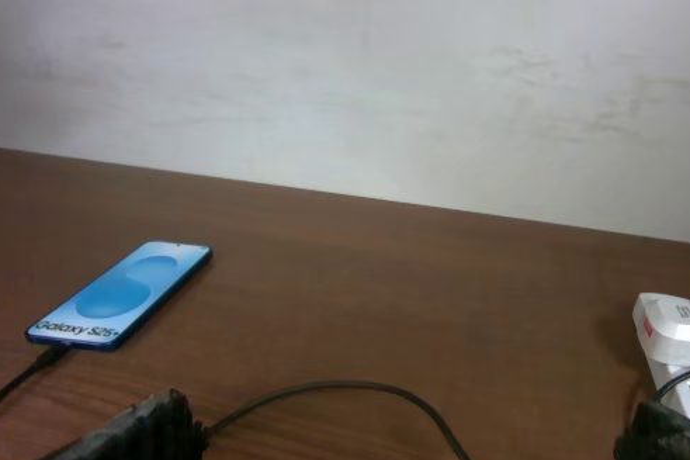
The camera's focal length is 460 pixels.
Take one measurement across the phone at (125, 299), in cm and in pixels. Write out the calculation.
Actual size ≈ 15.4 cm
Edges: (64, 344), (198, 246)
Apparent size = √((198 − 64)² + (344 − 246)²) = 166 px
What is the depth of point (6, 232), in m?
0.49
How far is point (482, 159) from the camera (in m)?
0.59
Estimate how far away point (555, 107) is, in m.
0.55
